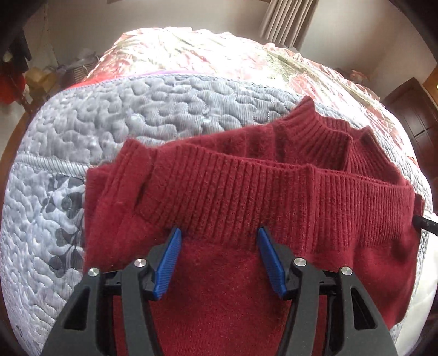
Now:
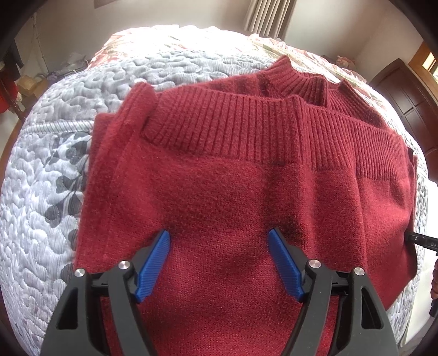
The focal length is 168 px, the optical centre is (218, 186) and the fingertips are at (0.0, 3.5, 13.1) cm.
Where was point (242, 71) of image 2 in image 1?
[258, 115]
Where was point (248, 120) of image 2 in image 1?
[255, 201]
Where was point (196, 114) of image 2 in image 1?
[197, 191]
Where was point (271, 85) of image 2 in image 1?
[290, 141]
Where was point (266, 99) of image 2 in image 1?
[279, 167]
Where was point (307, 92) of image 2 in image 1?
[328, 149]
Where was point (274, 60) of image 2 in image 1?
[295, 98]
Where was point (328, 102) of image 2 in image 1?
[348, 164]
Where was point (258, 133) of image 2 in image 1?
[263, 217]
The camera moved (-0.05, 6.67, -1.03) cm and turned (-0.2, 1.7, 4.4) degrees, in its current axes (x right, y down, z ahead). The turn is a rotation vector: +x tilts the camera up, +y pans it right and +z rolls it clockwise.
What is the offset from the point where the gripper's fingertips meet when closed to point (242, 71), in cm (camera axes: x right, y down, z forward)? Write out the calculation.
Match in image 1: (258, 115)
Lens distortion: too large to triangulate
Depth: about 17.2 cm
Right of the camera: about 3.1 cm
Down from the camera: about -14.4 cm
Offset = (right, down, depth) - fingertips = (3.1, -14.4, 17.2) - (0.0, 3.5, 13.1) = (3.1, -17.9, 4.1) cm
Between the fingers? no
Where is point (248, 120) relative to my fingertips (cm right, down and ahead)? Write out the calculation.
Match in image 1: (255, 201)
Lens distortion: small
With the camera's turn undone = (255, 201) rotated by (0.2, -1.7, -4.4) degrees = (251, 198)
Disparity in y = 198 - 120 = 78 px
Pixels from centre = 198 - 186 = 12 px
Depth = (focal length * move down - pixels from centre * move ahead) / disparity = (168 * 6.67 - 12 * (-1.03)) / 78 = (1120.56 - (-12.36)) / 78 = 1132.92 / 78 = 14.5 cm
Right of the camera: about 2.8 cm
Down from the camera: about -6.1 cm
Offset = (right, down, depth) - fingertips = (2.8, -6.1, 14.5) - (0.0, 3.5, 13.1) = (2.8, -9.6, 1.4) cm
Between the fingers? no
